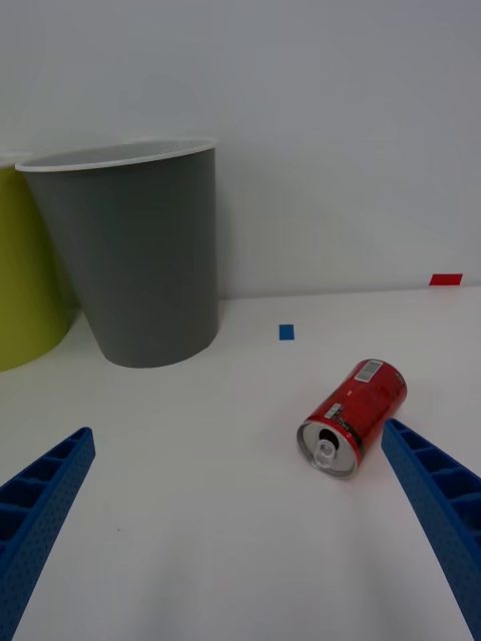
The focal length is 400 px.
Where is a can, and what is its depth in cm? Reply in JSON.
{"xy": [354, 418], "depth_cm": 30.0}
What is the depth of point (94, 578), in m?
0.261
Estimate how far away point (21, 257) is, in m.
0.448
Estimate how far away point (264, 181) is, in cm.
52.0
